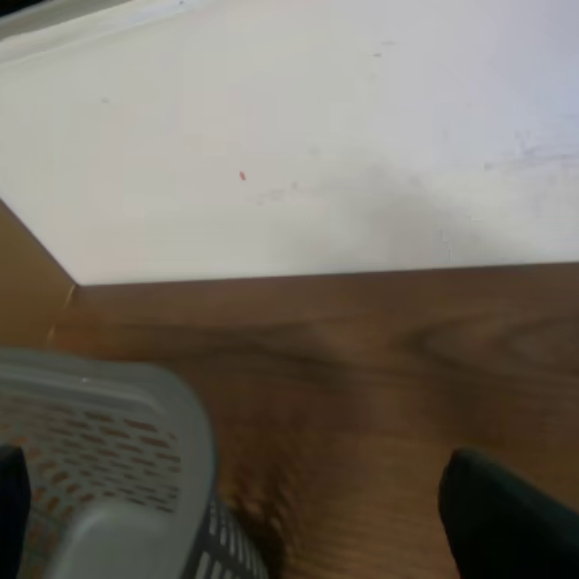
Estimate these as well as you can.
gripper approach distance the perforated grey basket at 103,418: 0.206 meters
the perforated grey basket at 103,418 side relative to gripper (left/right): left
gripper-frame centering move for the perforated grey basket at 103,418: 0.085 meters left / 0.160 meters down
